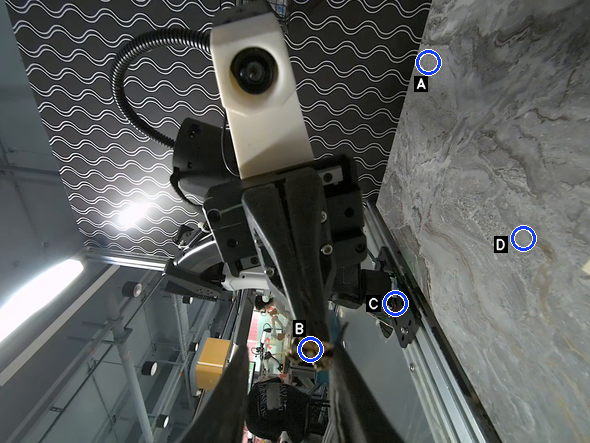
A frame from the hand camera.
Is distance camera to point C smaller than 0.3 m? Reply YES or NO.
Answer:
NO
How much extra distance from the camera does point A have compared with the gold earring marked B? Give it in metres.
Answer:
0.379
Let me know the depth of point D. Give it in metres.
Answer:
0.244
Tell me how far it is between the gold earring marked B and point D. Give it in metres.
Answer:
0.265
